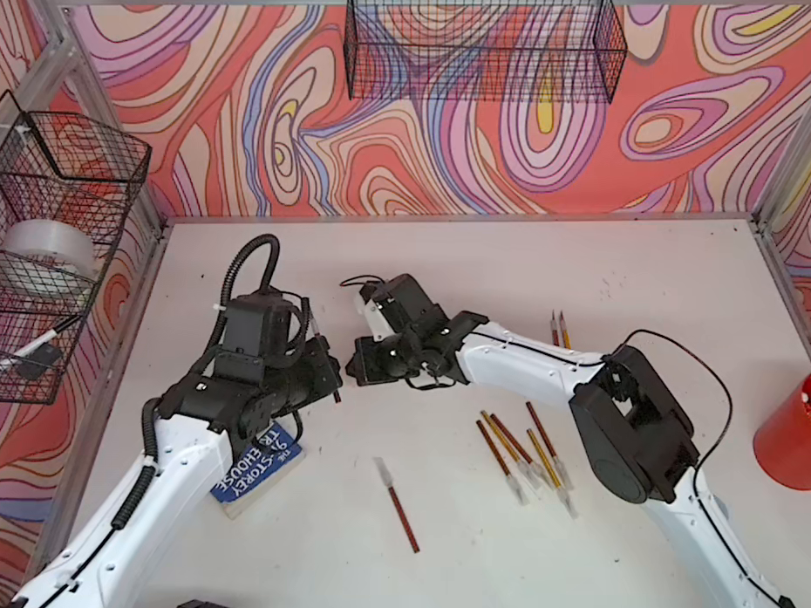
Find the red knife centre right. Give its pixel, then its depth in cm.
(566, 480), 90.0 cm
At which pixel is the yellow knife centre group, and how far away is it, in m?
(483, 414), 0.962 m
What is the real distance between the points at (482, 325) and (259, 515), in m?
0.425
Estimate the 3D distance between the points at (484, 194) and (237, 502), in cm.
69.9
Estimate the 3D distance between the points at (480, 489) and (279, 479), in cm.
28.3
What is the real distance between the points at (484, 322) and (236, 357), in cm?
28.6
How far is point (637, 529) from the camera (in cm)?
86.2
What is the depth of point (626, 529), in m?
0.861
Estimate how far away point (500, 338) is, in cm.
71.3
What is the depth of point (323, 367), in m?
0.725
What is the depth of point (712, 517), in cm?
62.6
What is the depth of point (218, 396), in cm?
56.8
